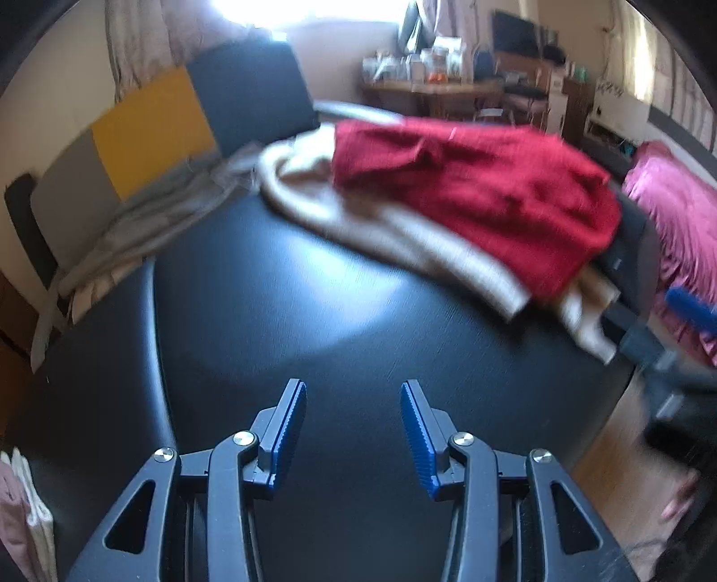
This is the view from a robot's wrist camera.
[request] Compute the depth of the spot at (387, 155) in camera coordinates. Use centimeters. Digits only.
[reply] 30.9
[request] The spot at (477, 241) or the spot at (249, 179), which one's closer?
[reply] spot at (477, 241)
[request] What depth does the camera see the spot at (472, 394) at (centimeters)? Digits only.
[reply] 20.7
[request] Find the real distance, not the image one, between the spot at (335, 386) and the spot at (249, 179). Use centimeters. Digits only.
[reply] 62.4
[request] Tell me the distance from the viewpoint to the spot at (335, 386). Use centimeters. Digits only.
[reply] 22.9
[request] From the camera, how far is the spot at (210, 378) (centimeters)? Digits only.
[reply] 24.4
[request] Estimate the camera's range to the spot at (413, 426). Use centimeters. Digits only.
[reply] 9.3
